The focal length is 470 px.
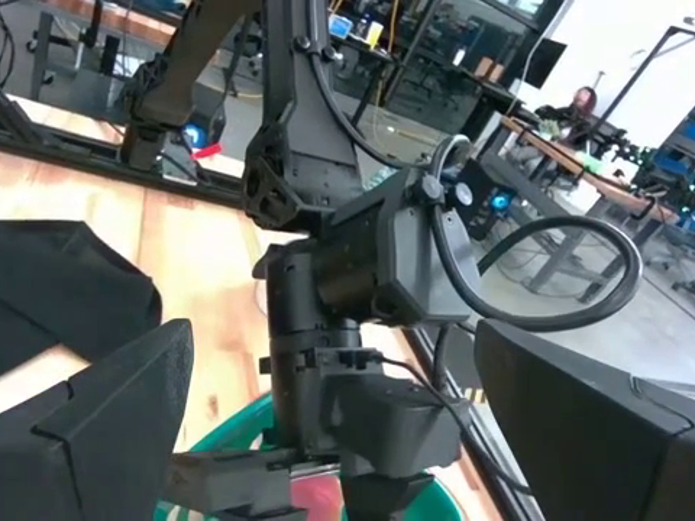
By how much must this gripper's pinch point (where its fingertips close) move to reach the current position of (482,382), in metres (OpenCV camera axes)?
(0.030, 0.009, -0.001)

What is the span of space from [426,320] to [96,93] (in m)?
2.517

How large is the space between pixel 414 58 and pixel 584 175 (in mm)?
2430

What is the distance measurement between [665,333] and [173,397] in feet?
14.170

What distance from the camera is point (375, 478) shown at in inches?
10.96

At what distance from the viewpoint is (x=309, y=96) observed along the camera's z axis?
309mm

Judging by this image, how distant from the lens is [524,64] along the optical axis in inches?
158.05

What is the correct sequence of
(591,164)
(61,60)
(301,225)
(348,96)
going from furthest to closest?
(348,96) → (591,164) → (61,60) → (301,225)

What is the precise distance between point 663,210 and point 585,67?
1.673 m

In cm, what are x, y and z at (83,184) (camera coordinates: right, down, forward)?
(-34.6, -10.0, 58.6)

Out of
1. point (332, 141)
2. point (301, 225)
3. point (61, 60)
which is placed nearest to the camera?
point (301, 225)

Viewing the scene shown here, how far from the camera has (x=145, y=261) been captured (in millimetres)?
522

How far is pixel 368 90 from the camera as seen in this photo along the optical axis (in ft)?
14.579

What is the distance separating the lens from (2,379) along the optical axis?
335mm

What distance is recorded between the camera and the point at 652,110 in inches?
158.23

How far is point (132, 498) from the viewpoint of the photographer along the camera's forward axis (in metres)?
0.072

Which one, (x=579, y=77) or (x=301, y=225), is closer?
(x=301, y=225)

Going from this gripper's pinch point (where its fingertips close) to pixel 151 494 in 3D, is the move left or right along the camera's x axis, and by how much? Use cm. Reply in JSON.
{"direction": "left", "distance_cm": 3.4}

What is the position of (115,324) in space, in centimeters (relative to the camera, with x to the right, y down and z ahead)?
(-21.2, 5.9, 41.2)

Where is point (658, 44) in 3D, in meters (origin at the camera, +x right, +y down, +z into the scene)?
(2.437, -1.708, 3.929)

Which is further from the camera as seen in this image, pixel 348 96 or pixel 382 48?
pixel 348 96

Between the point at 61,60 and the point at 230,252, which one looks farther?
the point at 61,60

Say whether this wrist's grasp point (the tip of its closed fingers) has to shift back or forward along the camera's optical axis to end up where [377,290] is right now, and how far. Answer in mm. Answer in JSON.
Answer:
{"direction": "forward", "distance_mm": 118}

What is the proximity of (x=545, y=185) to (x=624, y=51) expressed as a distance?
4.843 feet

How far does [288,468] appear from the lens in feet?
0.723

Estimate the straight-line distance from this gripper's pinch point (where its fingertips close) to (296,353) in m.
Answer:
0.154

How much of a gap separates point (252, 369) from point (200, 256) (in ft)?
0.593
